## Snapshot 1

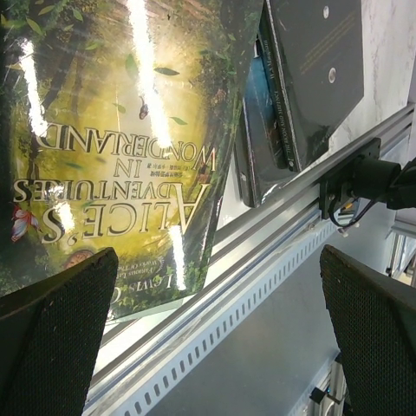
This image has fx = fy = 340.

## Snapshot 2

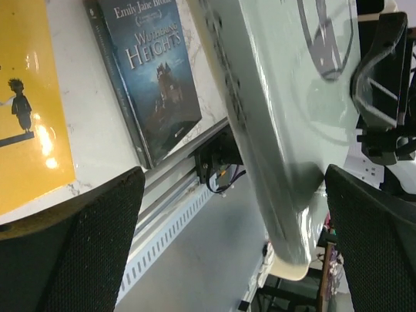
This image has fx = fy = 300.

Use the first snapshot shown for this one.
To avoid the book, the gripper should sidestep right.
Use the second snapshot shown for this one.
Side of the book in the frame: left.
